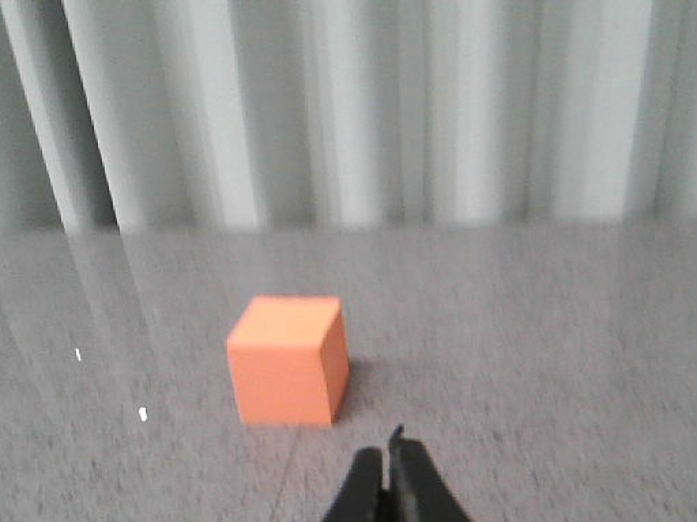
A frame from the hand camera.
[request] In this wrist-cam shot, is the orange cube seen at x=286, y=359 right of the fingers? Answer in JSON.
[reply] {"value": false}
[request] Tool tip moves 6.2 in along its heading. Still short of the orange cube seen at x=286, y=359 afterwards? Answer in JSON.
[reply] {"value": true}
